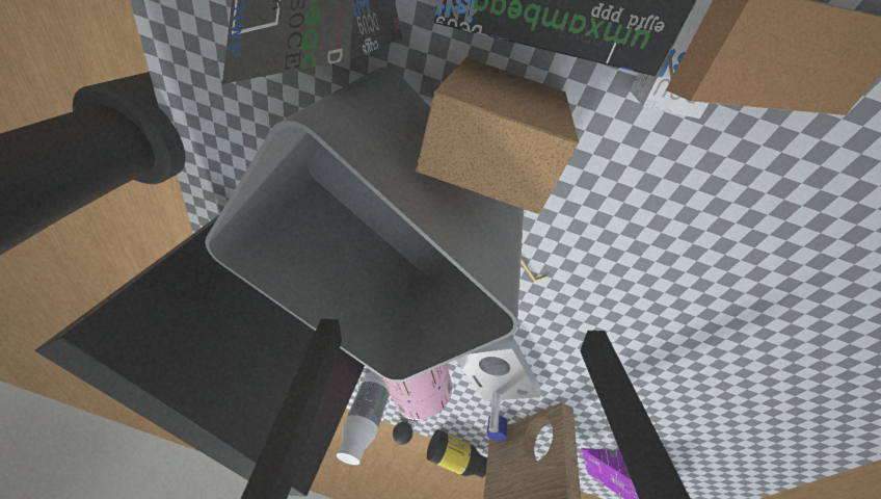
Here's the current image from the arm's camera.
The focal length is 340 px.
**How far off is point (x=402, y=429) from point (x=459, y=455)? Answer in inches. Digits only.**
3.8

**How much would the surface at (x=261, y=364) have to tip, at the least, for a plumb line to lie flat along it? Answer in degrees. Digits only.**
0

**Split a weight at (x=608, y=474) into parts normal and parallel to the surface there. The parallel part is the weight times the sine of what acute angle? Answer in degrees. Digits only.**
32

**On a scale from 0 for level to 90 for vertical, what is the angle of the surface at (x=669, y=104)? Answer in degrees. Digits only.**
0

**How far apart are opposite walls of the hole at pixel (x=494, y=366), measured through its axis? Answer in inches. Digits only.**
1.4

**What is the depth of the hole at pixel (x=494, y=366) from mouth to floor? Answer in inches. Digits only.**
0.6

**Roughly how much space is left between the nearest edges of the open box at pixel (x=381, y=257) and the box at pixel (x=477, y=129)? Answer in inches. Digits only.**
0.2

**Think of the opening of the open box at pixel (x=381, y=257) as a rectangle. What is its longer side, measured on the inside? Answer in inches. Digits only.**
6.3

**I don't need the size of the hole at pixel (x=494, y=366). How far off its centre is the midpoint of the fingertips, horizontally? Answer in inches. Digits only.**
9.3

